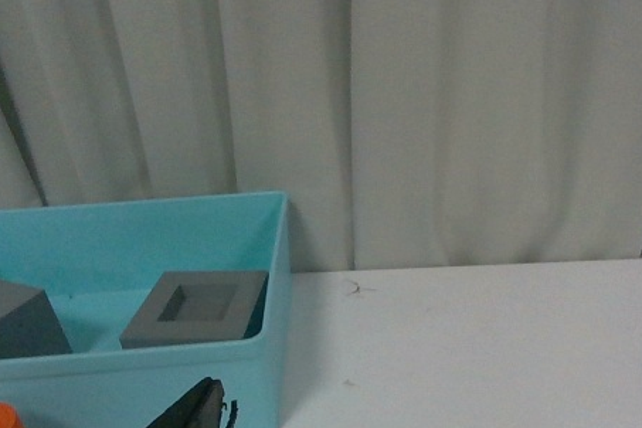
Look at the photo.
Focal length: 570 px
> Do you need to move left to be aligned with the square-recess cube located at column 194, row 306?
yep
> Determine the axial distance between the fingertips and the square-recess cube located at column 194, row 306.
about 29.0 cm
